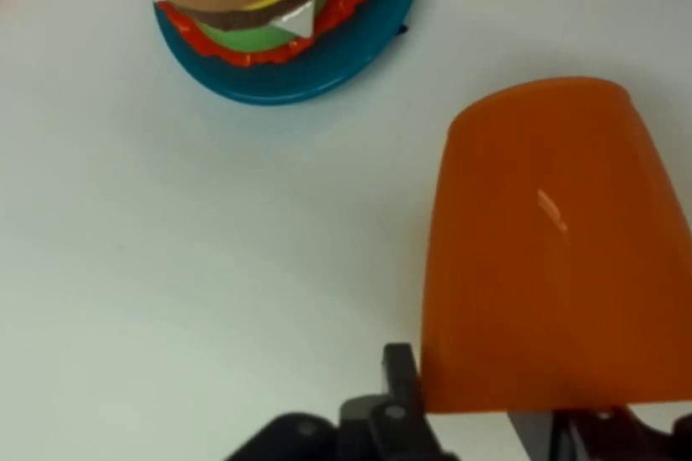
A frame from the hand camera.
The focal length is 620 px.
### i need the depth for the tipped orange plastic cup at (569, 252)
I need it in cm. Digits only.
13.7

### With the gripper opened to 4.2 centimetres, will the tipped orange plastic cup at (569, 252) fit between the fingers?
no

